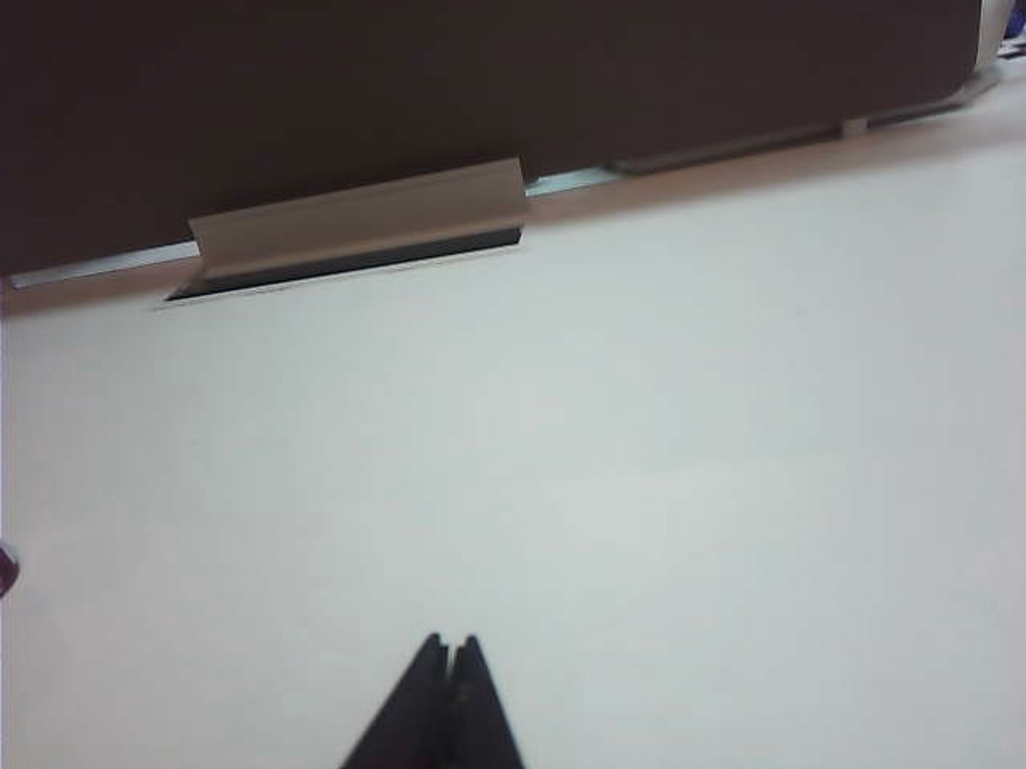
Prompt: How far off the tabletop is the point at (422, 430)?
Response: Around 0.0 centimeters

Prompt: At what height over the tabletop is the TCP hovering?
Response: Around 14.5 centimeters

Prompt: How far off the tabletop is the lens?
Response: Around 22.1 centimeters

